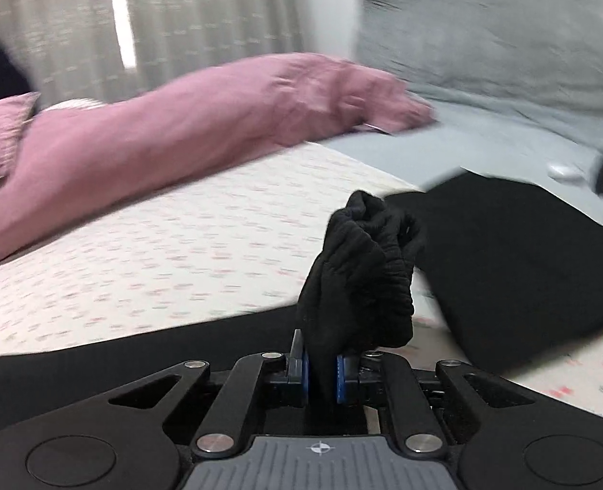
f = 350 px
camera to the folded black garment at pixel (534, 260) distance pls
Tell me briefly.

Around 25.3 cm.

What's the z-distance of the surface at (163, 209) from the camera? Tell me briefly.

Approximately 58.3 cm.

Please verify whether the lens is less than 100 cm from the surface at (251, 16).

No.

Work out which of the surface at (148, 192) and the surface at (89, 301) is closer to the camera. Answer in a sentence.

It's the surface at (89, 301).

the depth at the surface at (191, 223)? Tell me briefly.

50.4 cm, roughly.

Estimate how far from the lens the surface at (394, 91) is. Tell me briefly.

Depth: 77.1 cm.

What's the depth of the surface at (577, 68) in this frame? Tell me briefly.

Around 55.6 cm.

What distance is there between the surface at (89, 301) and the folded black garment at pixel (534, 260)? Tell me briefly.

Best guess: 45.4 cm.

